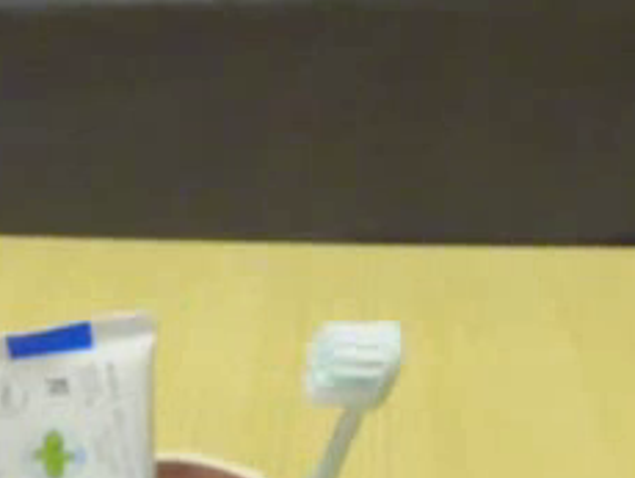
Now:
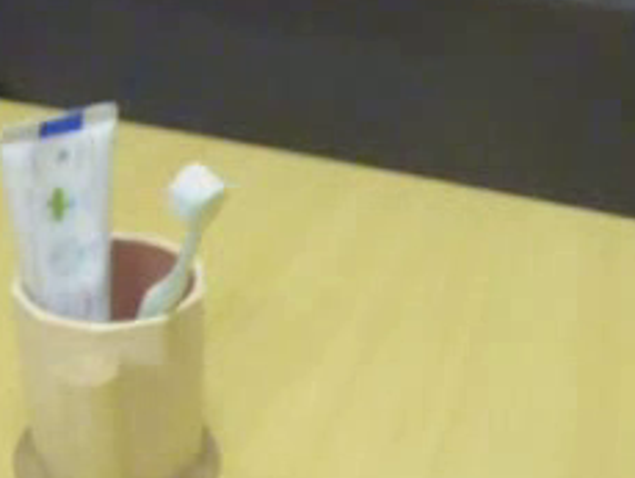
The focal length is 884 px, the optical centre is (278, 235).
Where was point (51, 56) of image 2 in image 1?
out of view
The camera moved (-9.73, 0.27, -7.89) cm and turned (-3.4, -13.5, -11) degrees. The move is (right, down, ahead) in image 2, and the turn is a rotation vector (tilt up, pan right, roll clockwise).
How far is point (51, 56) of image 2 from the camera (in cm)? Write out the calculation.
Match in image 1: out of view, so can't triangulate
Depth ~ 72.7 cm
